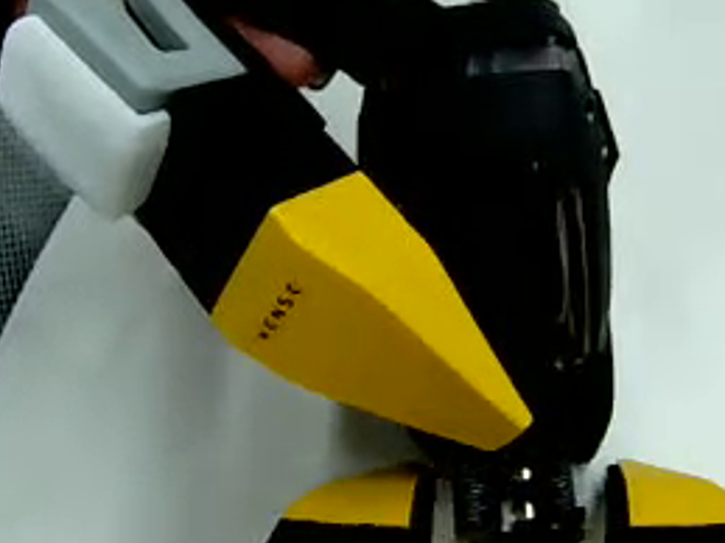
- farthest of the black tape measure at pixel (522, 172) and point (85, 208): Point (85, 208)
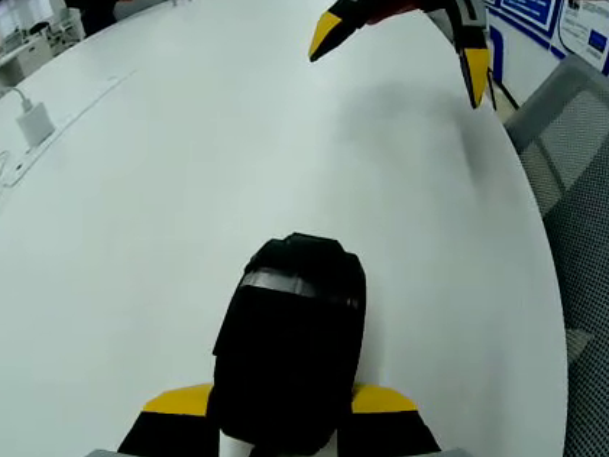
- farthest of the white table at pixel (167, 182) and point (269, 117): Point (269, 117)
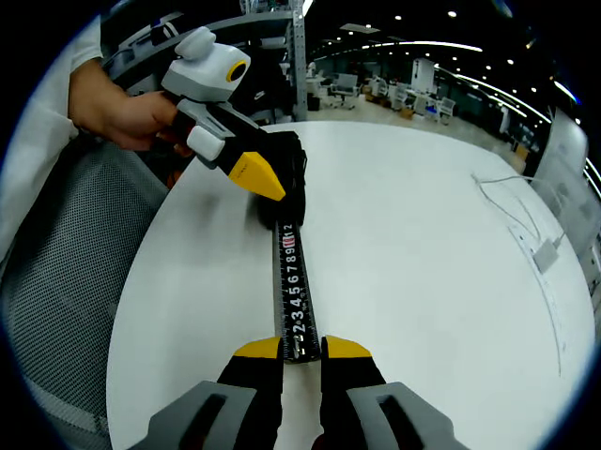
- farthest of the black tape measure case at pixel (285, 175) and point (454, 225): Point (454, 225)
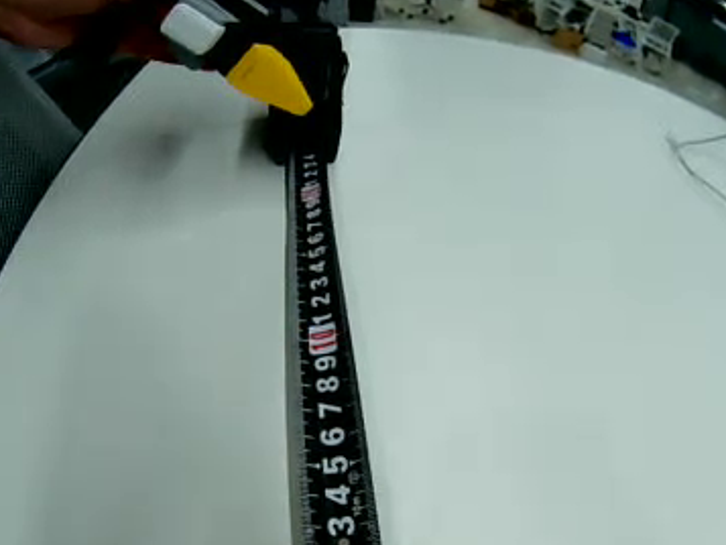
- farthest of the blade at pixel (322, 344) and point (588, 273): Point (588, 273)
